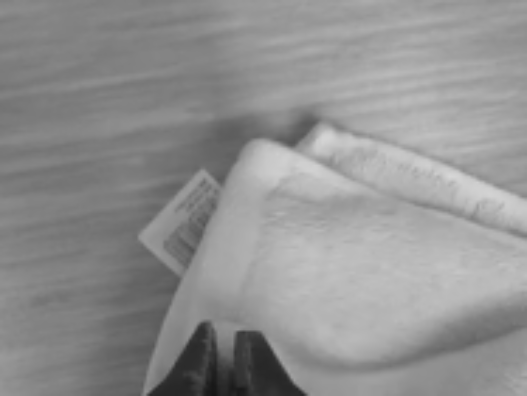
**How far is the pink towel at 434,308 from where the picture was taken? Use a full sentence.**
The distance between the lens and the pink towel at 434,308 is 209 mm.

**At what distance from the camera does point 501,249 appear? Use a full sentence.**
Measured from the camera, point 501,249 is 212 mm away.

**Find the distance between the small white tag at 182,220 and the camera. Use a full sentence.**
The small white tag at 182,220 has a depth from the camera of 209 mm.

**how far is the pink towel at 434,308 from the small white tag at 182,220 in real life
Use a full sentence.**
Measured in 3D, the distance from the small white tag at 182,220 to the pink towel at 434,308 is 83 mm.

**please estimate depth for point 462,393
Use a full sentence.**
From the viewpoint of this photo, point 462,393 is 206 mm away.

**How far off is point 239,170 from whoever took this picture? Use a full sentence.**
From the lens, point 239,170 is about 194 mm away.

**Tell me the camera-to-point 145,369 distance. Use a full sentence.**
Measured from the camera, point 145,369 is 219 mm away.

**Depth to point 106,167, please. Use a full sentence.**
The depth of point 106,167 is 201 mm.

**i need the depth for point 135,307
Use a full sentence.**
Looking through the camera, point 135,307 is about 213 mm away.

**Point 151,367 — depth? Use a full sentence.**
Point 151,367 is at a depth of 210 mm.

